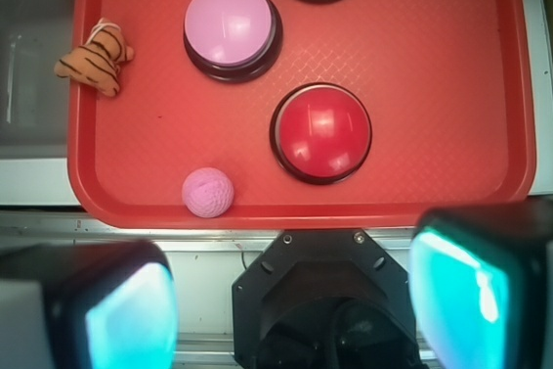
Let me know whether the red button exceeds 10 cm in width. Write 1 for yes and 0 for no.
0
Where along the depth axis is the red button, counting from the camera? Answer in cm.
24.7
